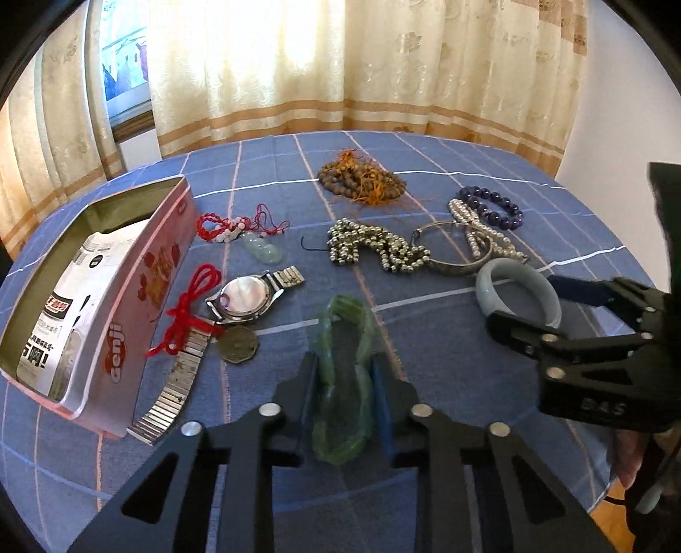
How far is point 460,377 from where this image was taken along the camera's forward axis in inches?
4.89

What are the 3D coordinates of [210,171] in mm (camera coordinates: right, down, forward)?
(-177, -163, 289)

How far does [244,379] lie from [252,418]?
53 millimetres

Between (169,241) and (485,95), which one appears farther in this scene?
(485,95)

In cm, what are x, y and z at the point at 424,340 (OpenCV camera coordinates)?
(4.6, 2.6, 14.0)

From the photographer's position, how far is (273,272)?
16.4 centimetres

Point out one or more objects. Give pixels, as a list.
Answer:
- curtains (323, 64)

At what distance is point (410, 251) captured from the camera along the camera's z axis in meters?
0.181

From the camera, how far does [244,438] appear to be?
6.2 centimetres

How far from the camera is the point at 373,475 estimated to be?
9.2 centimetres

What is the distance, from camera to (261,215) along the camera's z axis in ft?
0.707

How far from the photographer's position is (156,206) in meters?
0.192

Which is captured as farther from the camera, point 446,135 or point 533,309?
point 446,135

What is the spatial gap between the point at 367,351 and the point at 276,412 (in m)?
0.055

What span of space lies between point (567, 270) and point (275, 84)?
75.5 cm

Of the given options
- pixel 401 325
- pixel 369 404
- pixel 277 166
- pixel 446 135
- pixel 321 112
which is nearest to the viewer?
pixel 369 404

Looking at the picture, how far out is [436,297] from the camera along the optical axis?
0.161m

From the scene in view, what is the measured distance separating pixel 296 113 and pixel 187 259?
0.709m
